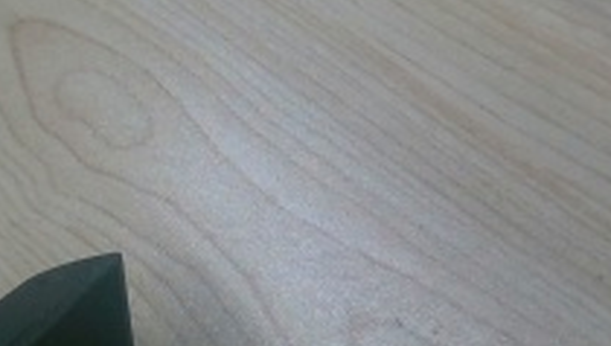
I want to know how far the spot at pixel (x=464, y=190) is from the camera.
0.091 m
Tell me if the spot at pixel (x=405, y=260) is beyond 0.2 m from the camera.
No
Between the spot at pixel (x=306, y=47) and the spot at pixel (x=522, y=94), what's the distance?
0.036 m
